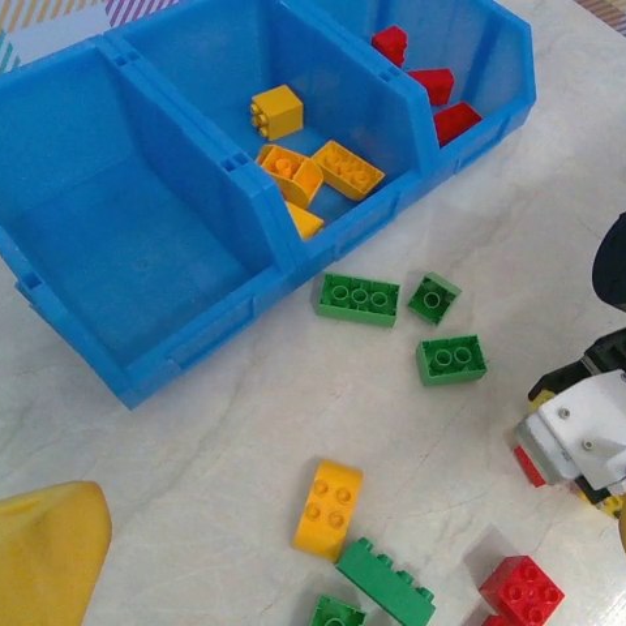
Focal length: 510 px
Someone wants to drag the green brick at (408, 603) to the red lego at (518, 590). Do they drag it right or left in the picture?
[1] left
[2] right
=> [2] right
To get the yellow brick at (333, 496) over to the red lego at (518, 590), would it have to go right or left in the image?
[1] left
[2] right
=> [2] right
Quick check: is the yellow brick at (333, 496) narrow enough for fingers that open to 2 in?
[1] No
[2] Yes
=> [2] Yes
